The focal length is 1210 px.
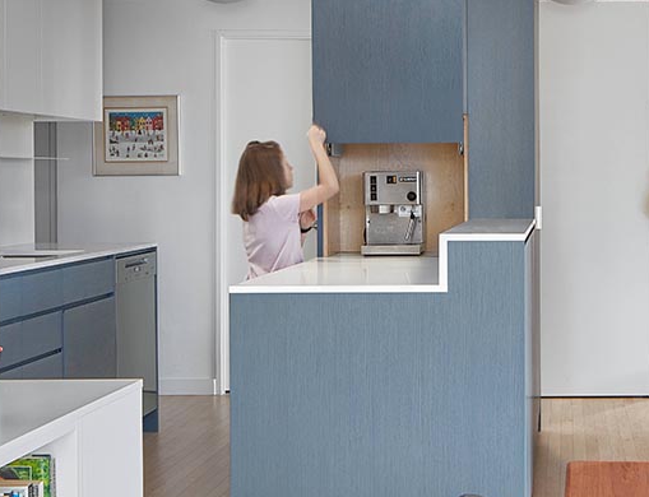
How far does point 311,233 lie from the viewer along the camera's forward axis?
7.47m

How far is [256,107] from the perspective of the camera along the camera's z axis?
737 cm

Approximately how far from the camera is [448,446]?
3.80 m

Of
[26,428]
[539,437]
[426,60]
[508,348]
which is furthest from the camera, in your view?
[539,437]

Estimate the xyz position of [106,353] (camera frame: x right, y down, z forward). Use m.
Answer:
(-1.05, 0.51, 5.93)

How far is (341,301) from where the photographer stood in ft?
12.4

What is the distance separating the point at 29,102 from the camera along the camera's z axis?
5679mm

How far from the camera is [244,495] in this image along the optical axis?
12.6 ft

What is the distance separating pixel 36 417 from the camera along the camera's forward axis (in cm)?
238

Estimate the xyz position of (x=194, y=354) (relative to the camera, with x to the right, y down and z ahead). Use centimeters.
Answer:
(-79, 65, 746)

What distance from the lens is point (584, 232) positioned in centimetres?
708

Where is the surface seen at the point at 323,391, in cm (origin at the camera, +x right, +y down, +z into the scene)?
(0, 45, 380)

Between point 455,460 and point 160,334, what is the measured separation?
3959 mm

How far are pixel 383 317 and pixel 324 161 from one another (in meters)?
1.41

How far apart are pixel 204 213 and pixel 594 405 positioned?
8.43ft

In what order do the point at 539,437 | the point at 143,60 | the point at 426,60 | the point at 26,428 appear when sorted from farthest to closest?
1. the point at 143,60
2. the point at 539,437
3. the point at 426,60
4. the point at 26,428

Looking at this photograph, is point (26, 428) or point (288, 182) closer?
point (26, 428)

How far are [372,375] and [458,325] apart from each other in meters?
0.31

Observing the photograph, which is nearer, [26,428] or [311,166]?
[26,428]

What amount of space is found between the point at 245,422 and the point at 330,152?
197cm

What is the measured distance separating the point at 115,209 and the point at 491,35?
2.97m

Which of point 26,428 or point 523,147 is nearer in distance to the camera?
point 26,428

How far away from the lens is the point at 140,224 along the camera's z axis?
7.43m
